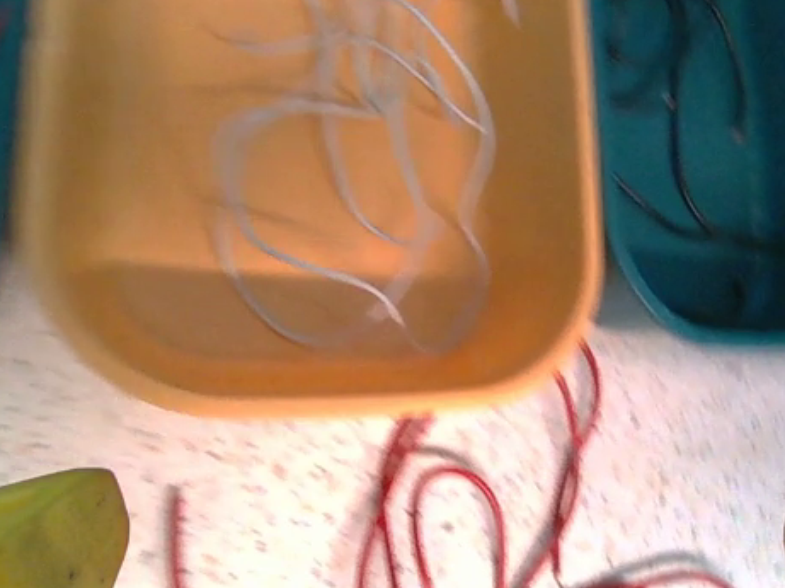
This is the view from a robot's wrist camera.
**Would the gripper's fingertips be short of the orange tray located at (x=131, y=84) after a 120 millimetres push forward?**
Yes

**Should the orange tray located at (x=131, y=84) be moved right in order to line up with the stationary gripper?**
Yes

**In comparison to the orange tray located at (x=131, y=84), how is the teal bin located at (x=741, y=92) placed relative to the camera: closer or farther?**
Farther

